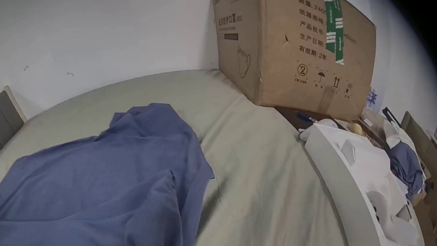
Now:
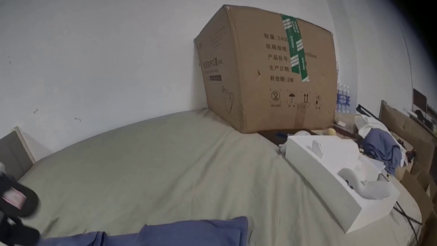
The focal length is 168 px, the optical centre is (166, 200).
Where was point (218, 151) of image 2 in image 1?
[223, 123]
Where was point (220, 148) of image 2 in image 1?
[225, 120]
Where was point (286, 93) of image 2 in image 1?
[315, 70]
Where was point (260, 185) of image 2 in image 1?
[269, 182]
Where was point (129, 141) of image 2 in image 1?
[120, 100]
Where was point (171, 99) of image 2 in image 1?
[177, 55]
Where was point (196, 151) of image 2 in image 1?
[195, 120]
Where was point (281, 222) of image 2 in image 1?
out of view
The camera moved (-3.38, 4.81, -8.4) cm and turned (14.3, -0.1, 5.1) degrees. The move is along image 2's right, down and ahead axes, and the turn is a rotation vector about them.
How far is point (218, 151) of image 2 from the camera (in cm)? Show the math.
Same point in image 1: (223, 123)
Lens distortion: too large to triangulate
Depth by eye ≈ 47.5 cm
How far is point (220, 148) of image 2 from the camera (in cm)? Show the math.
Same point in image 1: (225, 120)
Lens distortion: too large to triangulate
Depth by eye ≈ 48.6 cm
